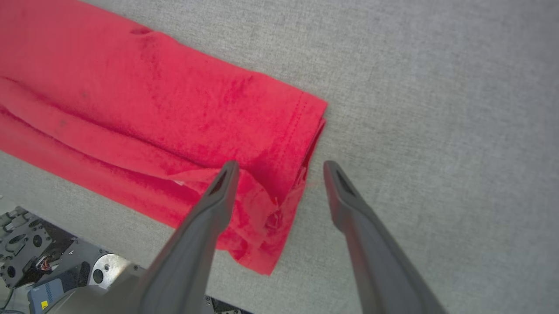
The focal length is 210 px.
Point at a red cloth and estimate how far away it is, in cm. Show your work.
Position in the image: (174, 100)
Endpoints: (109, 198), (177, 41)
Span in the image = √((177 − 109)² + (198 − 41)²) = 171 px
True span ≈ 12.5 cm
Depth = focal length × true span ÷ span in the image = 210 × 12.5 ÷ 171 = 15.4 cm
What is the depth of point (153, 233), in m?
0.17
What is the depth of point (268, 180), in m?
0.14
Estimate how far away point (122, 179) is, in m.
0.15
